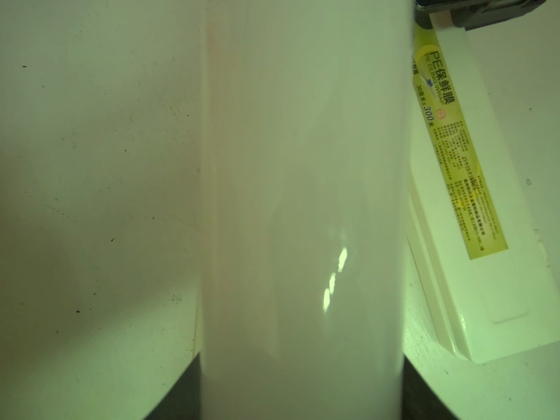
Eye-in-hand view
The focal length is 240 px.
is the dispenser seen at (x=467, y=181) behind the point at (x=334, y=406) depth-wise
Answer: Yes.
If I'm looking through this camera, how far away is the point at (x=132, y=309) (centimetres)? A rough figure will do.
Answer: 20 cm.
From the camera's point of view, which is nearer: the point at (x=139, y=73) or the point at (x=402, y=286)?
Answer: The point at (x=402, y=286).
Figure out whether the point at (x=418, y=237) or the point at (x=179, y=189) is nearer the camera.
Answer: The point at (x=418, y=237).
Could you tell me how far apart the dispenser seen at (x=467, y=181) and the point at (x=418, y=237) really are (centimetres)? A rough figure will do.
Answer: 5 cm.
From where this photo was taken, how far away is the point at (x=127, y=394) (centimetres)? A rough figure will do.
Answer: 19 cm.
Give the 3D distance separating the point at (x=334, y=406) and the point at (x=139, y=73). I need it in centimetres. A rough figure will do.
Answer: 28 cm.
